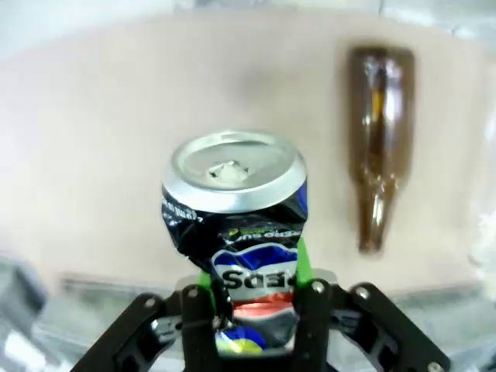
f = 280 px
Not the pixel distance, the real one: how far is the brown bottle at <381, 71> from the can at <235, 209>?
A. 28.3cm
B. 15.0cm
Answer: B
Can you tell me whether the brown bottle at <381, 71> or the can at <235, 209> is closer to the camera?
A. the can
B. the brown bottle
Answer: A
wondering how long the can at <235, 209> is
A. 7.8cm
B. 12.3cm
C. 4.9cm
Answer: A
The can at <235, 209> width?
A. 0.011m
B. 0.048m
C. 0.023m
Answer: B
